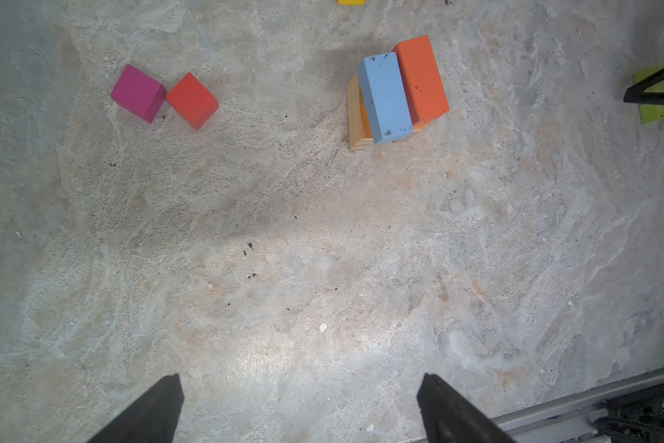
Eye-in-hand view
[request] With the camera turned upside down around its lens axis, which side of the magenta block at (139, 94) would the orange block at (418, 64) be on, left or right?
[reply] left
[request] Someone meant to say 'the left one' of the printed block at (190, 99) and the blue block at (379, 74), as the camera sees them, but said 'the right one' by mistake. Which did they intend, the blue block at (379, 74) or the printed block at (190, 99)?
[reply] the printed block
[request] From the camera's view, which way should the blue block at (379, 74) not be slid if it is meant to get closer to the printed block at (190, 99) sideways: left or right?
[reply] right
